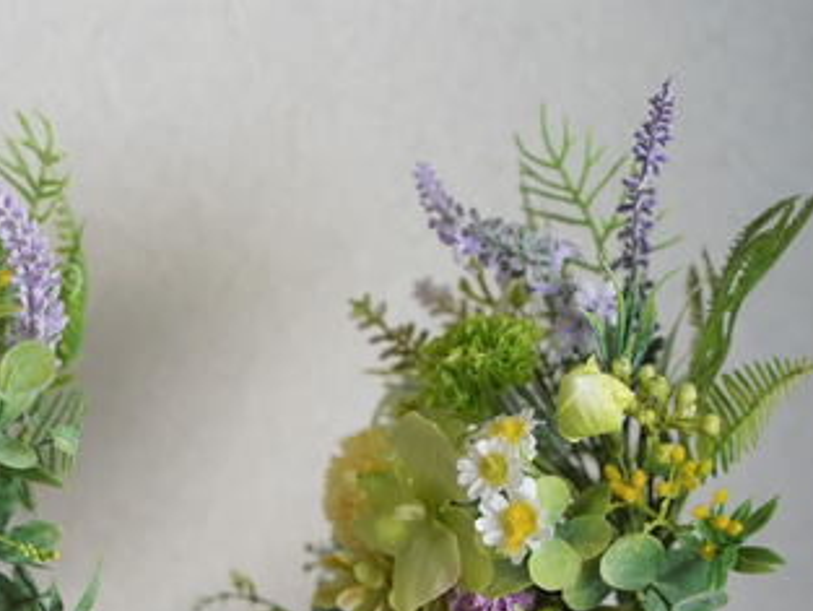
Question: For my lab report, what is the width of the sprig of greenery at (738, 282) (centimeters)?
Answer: 1.9

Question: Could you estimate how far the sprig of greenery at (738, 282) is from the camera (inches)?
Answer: 28.9

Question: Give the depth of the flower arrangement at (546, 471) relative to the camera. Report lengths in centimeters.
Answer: 75.7

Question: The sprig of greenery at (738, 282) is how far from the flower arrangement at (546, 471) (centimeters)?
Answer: 8.9

